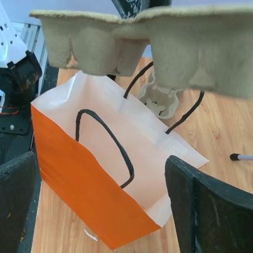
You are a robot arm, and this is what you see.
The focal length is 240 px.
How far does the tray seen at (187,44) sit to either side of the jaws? 5.0 cm right.
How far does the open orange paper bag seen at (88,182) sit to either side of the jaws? 2.3 cm left.
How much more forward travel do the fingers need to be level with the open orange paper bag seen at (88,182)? Around 6.6 cm.
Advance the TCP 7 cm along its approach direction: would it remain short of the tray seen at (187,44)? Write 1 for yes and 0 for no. 0
